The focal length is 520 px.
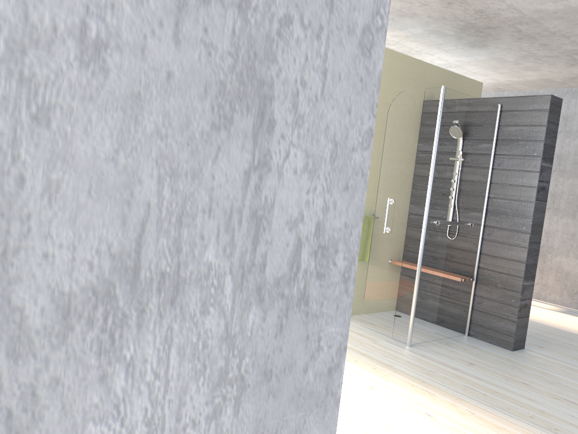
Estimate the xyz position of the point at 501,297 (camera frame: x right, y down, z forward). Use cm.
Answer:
(183, 69, 453)

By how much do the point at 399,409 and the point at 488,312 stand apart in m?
1.97

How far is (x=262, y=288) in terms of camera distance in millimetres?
253

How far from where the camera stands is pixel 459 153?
4.30 metres

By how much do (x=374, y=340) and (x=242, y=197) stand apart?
4233 mm

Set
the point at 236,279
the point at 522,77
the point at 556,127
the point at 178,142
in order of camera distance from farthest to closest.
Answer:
the point at 522,77 > the point at 556,127 > the point at 236,279 > the point at 178,142

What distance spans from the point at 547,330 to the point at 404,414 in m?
3.10

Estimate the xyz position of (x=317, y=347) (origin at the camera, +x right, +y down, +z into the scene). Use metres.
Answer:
(0.02, 0.07, 0.28)

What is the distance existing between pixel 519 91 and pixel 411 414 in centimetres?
571

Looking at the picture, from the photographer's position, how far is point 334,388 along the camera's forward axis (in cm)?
30

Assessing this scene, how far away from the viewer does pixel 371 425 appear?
9.10 ft

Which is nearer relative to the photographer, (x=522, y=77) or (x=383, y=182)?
(x=383, y=182)

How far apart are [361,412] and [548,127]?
2.85 meters

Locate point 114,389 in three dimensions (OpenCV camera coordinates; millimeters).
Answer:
(-71, 70, 214)

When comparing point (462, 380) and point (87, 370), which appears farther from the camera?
point (462, 380)

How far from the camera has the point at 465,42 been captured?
5.26m

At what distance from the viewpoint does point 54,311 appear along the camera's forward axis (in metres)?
0.19

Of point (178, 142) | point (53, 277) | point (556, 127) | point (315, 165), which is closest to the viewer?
point (53, 277)

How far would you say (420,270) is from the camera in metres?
4.18

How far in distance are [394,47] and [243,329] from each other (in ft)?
19.4

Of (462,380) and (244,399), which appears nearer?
(244,399)

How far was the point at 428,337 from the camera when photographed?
14.3 ft

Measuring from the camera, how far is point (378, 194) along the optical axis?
4529mm
